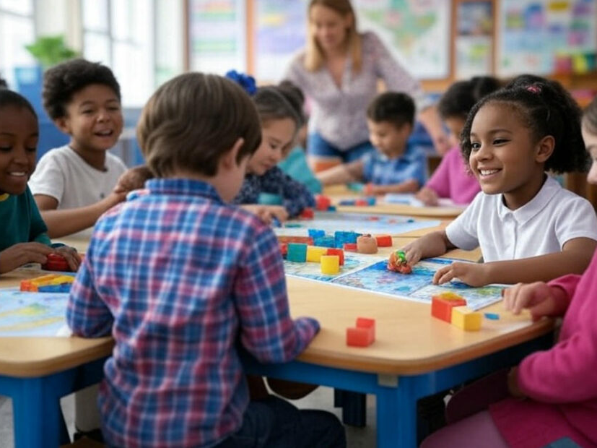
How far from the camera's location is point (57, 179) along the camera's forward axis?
8.38 feet

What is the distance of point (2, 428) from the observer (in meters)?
2.57

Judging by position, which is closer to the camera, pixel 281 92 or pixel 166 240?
pixel 166 240

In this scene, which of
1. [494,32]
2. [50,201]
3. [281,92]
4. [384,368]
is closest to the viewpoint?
[384,368]

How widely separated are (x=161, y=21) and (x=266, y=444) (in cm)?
670

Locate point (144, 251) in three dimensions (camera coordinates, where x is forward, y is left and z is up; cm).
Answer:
(124, 23, -4)

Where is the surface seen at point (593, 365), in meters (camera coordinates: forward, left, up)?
(1.23, -0.45, -0.21)

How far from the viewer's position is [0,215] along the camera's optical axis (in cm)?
199

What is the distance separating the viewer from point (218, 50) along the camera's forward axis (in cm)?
812

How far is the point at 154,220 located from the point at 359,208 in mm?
1819

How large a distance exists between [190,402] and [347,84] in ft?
10.6

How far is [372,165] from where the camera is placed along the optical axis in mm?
4074

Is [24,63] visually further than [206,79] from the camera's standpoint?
Yes

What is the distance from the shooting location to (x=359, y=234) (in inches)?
89.7

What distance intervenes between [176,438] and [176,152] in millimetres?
438

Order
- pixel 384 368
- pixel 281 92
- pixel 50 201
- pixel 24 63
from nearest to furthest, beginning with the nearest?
pixel 384 368 → pixel 50 201 → pixel 281 92 → pixel 24 63

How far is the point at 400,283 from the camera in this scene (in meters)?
1.69

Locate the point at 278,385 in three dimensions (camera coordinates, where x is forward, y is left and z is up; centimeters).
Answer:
(239, 6, -47)

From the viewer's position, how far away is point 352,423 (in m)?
2.60

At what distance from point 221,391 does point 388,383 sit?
0.81 ft

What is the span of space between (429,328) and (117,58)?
18.3 feet

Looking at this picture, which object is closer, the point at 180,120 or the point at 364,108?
the point at 180,120

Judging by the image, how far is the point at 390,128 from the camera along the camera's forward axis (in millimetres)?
3918
